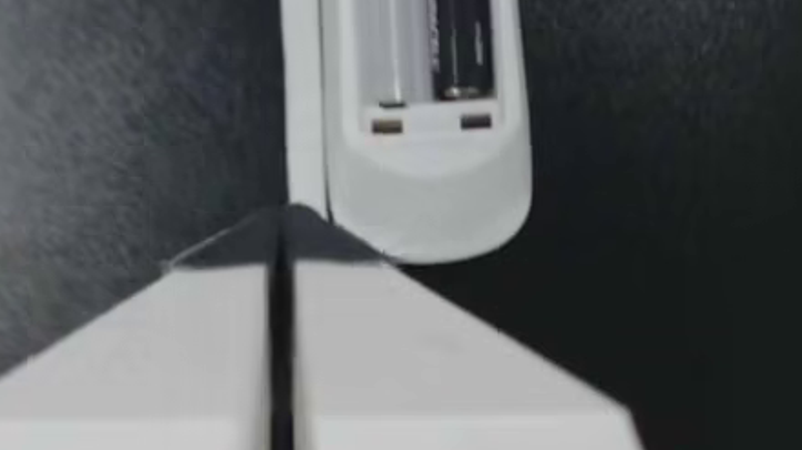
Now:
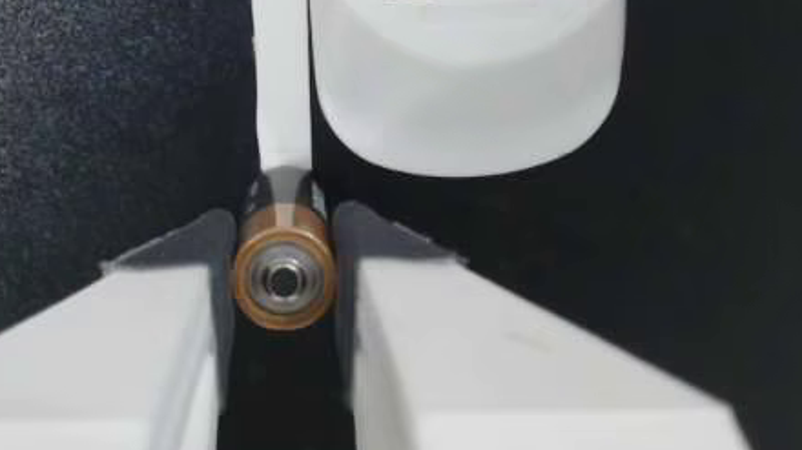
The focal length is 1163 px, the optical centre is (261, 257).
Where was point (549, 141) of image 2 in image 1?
[484, 237]
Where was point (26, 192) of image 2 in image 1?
[131, 284]
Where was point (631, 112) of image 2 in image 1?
[545, 228]
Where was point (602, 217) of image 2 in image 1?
[531, 301]
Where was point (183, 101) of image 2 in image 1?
[240, 221]
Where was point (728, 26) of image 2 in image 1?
[606, 171]
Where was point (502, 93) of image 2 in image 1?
[451, 201]
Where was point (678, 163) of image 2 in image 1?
[581, 263]
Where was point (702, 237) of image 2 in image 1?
[603, 315]
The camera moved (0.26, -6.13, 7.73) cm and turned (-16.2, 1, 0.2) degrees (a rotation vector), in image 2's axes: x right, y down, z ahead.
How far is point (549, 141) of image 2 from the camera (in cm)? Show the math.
Match in image 1: (484, 237)
Lens distortion: small
Without the rotation = (484, 237) rotated by (16.2, -1, -0.2) degrees = (472, -103)
Parallax in y = -103 − 141 = -244 px
Pixels from centre = -103 − 257 = -360 px
Depth = (focal length × move down − pixels from centre × move ahead) / parallax = (1163 × (-6.13) − (-360) × 7.73) / (-244) = (-7129.19 − (-2782.8)) / (-244) = -4346.39 / (-244) = 17.8 cm
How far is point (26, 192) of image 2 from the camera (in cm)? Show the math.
Match in image 1: (131, 284)
Lens distortion: small
Without the rotation = (131, 284) rotated by (16.2, -1, -0.2) degrees = (105, -52)
Parallax in y = -52 − 192 = -244 px
Pixels from centre = -52 − 257 = -309 px
Depth = (focal length × move down − pixels from centre × move ahead) / parallax = (1163 × (-6.13) − (-309) × 7.73) / (-244) = (-7129.19 − (-2388.57)) / (-244) = -4740.62 / (-244) = 19.4 cm
